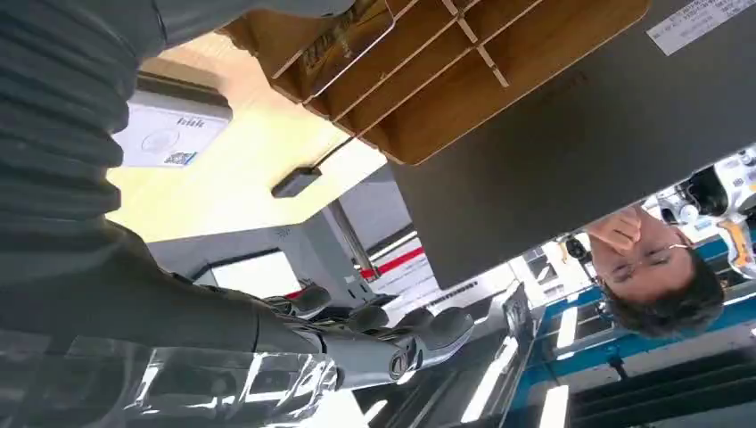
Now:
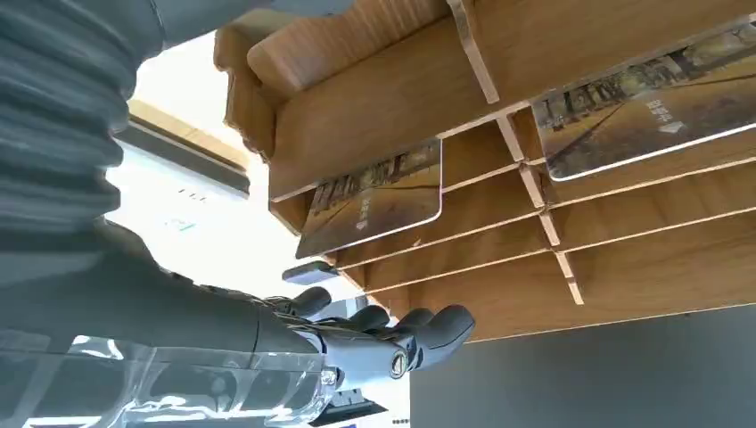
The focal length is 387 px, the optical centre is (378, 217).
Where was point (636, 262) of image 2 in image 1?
[535, 41]
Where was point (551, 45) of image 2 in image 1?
out of view
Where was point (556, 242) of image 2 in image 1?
[475, 39]
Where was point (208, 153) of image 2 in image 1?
[185, 83]
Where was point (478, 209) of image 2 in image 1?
[416, 34]
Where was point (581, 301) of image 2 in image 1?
[507, 83]
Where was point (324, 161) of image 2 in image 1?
[300, 32]
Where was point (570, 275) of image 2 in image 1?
[492, 63]
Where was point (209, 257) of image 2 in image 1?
[206, 193]
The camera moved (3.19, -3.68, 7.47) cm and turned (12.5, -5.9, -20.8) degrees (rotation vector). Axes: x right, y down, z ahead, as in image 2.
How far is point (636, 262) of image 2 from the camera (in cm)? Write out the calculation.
Match in image 1: (535, 41)
Lens distortion: small
Without the rotation = (535, 41) rotated by (-12.5, 5.9, 20.8) degrees = (611, 199)
Parallax in y = 199 - 262 = -63 px
Pixels from centre = 199 - 217 = -18 px
Depth = (focal length * move down - pixels from centre * move ahead) / parallax = (387 * (-3.68) - (-18) * 7.47) / (-63) = (-1424.16 - (-134.46)) / (-63) = -1289.7 / (-63) = 20.5 cm
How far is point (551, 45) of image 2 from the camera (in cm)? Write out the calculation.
Match in image 1: out of view, so can't triangulate
Depth by eye ~ 12.2 cm
